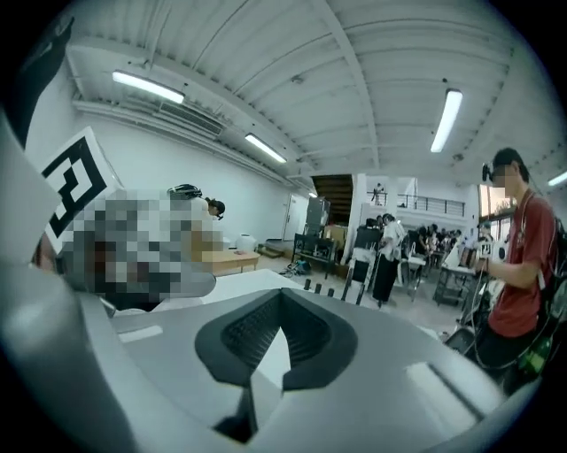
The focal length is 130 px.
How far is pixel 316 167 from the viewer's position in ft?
11.972

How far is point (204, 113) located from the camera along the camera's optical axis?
171.7 centimetres

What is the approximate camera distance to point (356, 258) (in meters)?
2.414

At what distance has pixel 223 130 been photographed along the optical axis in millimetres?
2503

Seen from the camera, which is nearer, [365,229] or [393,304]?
[393,304]

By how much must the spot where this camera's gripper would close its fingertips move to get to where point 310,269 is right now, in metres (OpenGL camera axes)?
(0.652, -0.993, -2.827)

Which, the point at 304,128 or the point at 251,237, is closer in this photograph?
the point at 304,128

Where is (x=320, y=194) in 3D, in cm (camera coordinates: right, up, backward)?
(132.6, 103.6, -451.9)

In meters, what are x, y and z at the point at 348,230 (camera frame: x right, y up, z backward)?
(1.697, -0.172, -3.215)

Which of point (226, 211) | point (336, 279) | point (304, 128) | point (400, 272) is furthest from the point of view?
point (226, 211)

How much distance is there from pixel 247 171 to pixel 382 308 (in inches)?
177.36

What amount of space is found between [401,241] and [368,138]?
194.6cm

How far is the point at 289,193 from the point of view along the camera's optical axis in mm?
5410

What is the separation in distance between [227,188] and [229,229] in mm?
1165

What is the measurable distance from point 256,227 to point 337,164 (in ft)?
10.251

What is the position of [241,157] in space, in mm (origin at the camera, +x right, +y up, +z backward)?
(-1027, 1682, -3085)

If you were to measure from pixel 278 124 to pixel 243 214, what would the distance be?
8.598ft

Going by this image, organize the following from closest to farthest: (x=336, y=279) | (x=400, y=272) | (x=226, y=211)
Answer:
(x=400, y=272), (x=336, y=279), (x=226, y=211)

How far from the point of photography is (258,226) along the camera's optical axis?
445.3 cm

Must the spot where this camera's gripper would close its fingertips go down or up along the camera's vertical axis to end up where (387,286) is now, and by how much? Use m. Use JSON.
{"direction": "down", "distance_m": 1.003}

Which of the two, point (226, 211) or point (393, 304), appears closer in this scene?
point (393, 304)

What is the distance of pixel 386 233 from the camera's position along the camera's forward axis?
1945 millimetres

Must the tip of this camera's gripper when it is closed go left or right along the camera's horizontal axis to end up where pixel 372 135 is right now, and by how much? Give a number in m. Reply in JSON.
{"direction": "right", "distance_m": 1.487}

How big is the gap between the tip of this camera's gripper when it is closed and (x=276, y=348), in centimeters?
63.4

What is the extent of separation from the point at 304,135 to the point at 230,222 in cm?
287.7

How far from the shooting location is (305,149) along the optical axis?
290.7cm

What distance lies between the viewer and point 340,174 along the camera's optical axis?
367.1 cm
